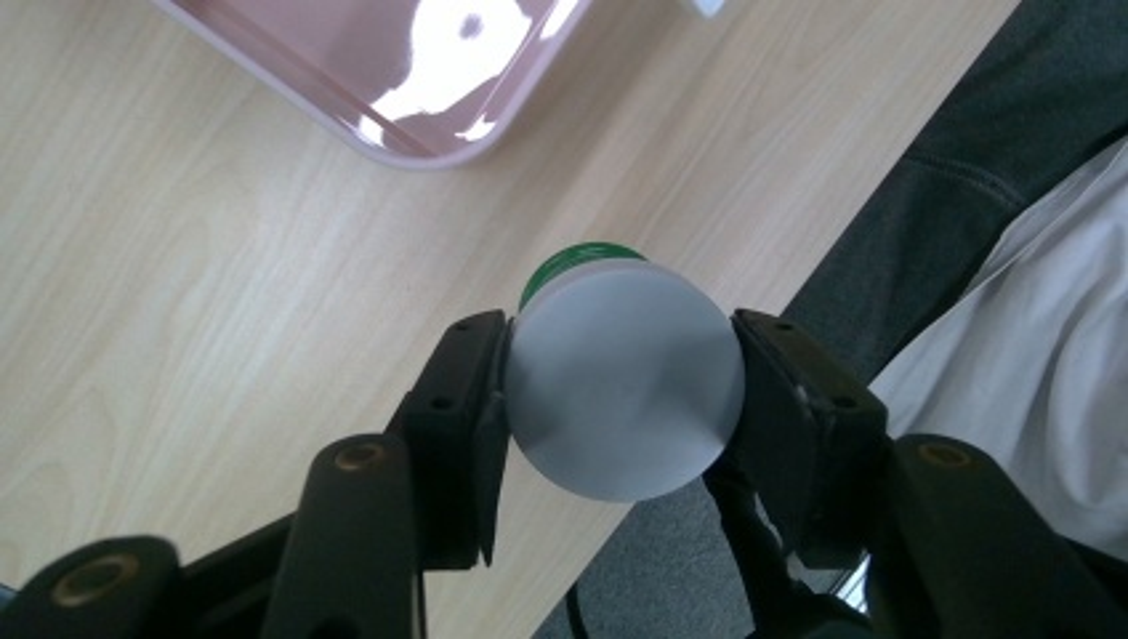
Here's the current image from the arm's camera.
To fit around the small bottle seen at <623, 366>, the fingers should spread 0.04 metres.
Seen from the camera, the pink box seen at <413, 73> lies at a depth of 0.25 metres.
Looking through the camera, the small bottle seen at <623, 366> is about 0.09 metres away.
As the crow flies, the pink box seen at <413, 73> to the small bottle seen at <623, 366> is 0.21 metres.
